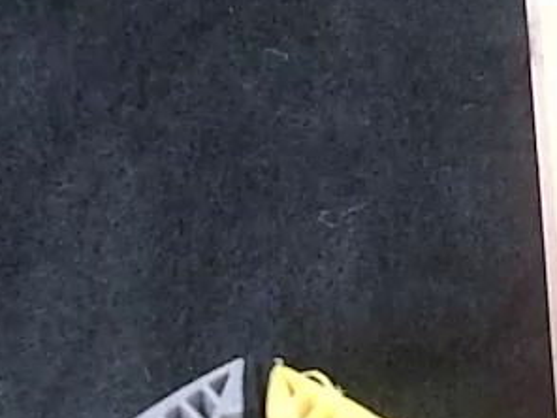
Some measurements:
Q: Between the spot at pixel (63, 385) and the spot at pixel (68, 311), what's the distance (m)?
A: It comes to 0.012 meters.
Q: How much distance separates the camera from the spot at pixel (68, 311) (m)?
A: Around 0.139 meters.
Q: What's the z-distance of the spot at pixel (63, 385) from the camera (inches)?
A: That's 5.4 inches.
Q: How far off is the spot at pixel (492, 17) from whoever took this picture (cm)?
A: It's roughly 14.2 centimeters from the lens.
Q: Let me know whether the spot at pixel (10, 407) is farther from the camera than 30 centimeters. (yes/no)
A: No
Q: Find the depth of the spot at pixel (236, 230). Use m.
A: Maybe 0.139 meters.
